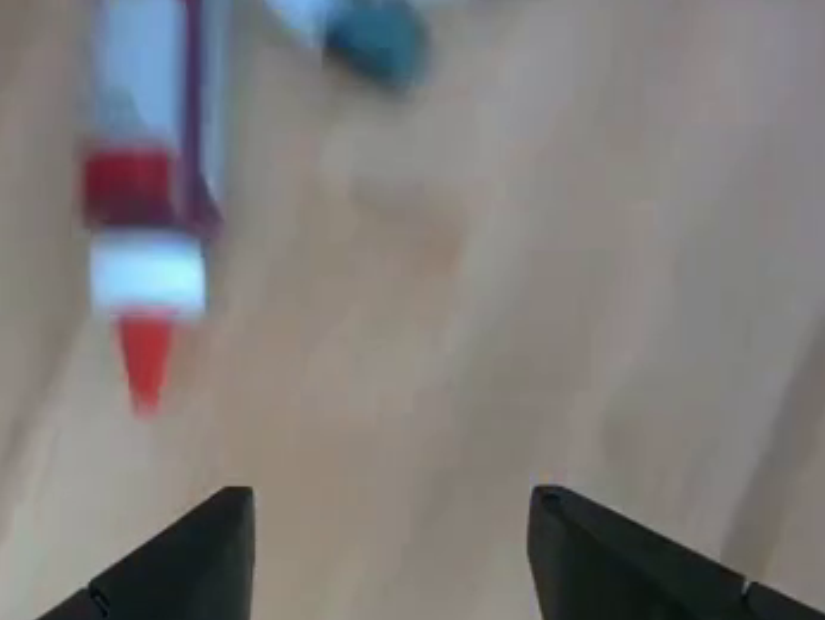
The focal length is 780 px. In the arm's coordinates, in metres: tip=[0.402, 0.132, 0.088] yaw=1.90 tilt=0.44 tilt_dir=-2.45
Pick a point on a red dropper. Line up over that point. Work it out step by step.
Red dropper: at (144, 187)
Where the gripper would land: (434, 486)
Gap right in the picture ≈ -0.065 m
Gap up in the picture ≈ 0.071 m
Picture right, in the arm's axes = (cos(yaw), sin(yaw)) = (cos(1.90), sin(1.90)) = (-0.323, 0.946)
Picture up, in the arm's axes = (-sin(yaw), cos(yaw)) = (-0.946, -0.323)
Move = gap right × picture right + gap up × picture up = -0.065 × (-0.323, 0.946) + 0.071 × (-0.946, -0.323) = (-0.046, -0.084) m
Goal = tip + move = (0.402, 0.132) + (-0.046, -0.084) = (0.356, 0.048) m
Distance to move = √((-0.046)² + (-0.084)²) = 0.096 m
Lined up already (within 0.02 m)? 0.096 ≥ 0.02, so no
